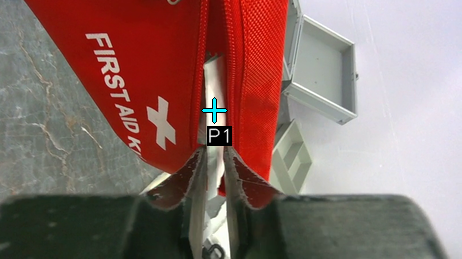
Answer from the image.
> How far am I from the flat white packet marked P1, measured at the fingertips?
3.2 cm
